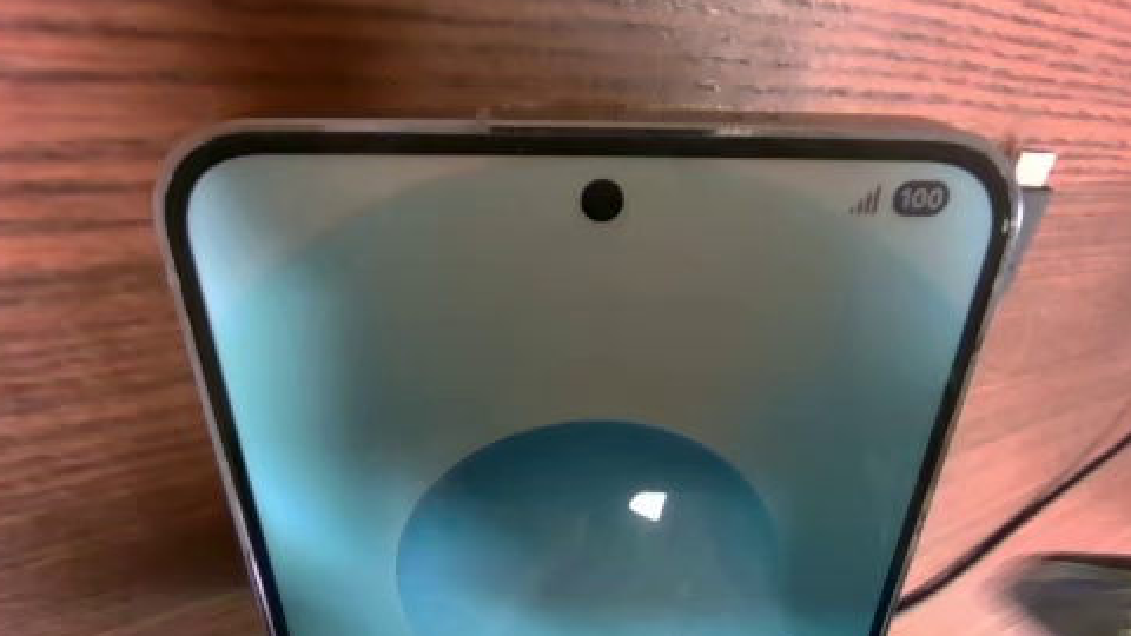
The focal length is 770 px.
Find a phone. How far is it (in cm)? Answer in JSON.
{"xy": [580, 345], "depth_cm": 6.9}
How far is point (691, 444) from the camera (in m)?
0.07
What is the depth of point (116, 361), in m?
0.07
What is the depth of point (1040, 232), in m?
0.17
